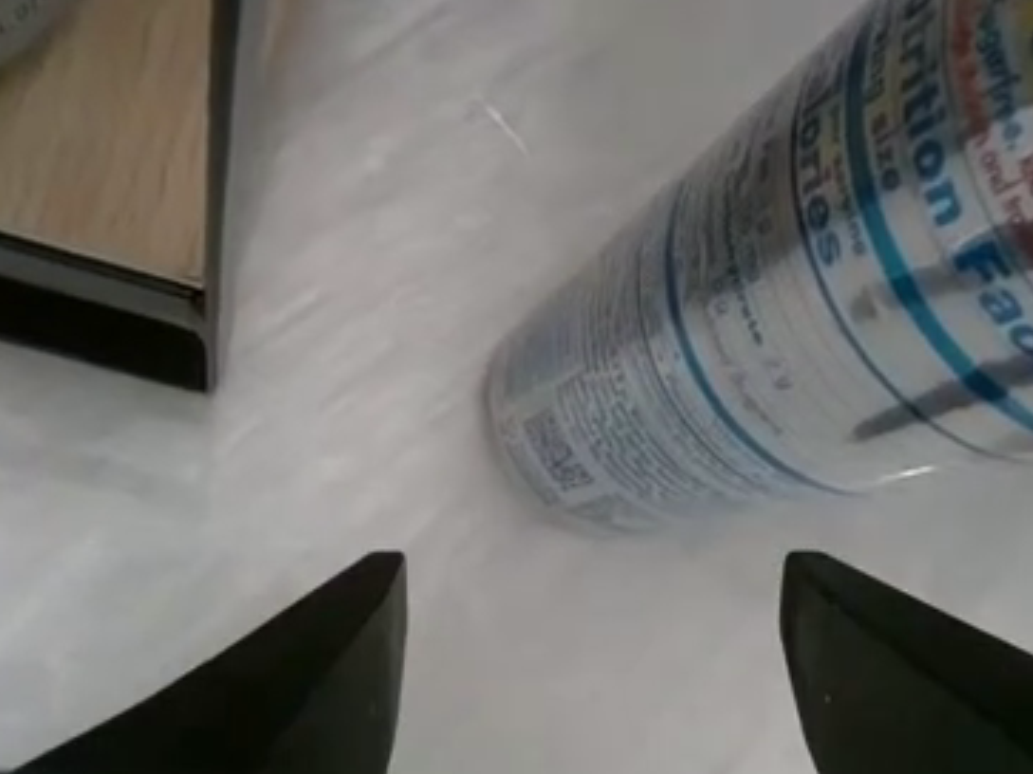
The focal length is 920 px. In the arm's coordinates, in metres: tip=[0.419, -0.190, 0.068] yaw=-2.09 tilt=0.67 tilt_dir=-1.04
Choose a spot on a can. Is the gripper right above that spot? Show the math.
Can: pixel (1025, 248)
Spot straight below the gripper: (426, 605)
Offset right in the image ≈ 0.014 m
Offset up in the image ≈ 0.024 m
Image right, in the arm's axes = (cos(yaw), sin(yaw)) = (cos(-2.09), sin(-2.09)) = (-0.496, -0.868)
Image up, in the arm's axes = (-sin(yaw), cos(yaw)) = (0.868, -0.496)
Move = offset right * image right + offset up * image up = 0.014 * (-0.496, -0.868) + 0.024 * (0.868, -0.496) = (0.014, -0.024) m
Target = tip + move = (0.419, -0.190) + (0.014, -0.024) = (0.433, -0.214) m
Distance to move = sqrt(0.014^2 + (-0.024)^2) = 0.028 m
Lined up (within 0.02 m)? 0.028 >= 0.02, so no
